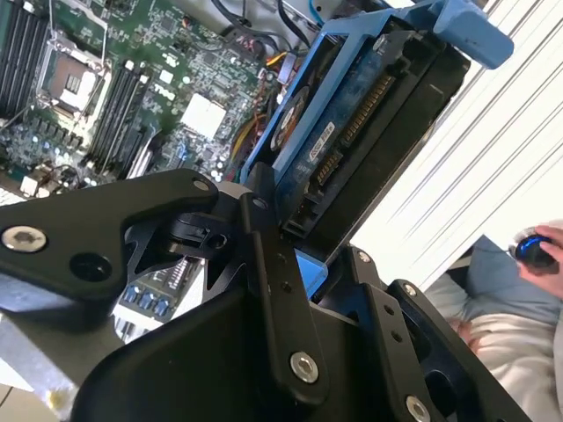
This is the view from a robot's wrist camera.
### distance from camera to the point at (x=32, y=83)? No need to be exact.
around 0.43 metres

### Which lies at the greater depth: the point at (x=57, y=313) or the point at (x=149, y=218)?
the point at (x=149, y=218)

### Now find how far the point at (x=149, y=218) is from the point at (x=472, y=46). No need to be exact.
around 0.09 metres

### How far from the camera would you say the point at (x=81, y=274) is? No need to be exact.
around 0.07 metres

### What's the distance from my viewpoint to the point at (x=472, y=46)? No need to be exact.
around 0.09 metres

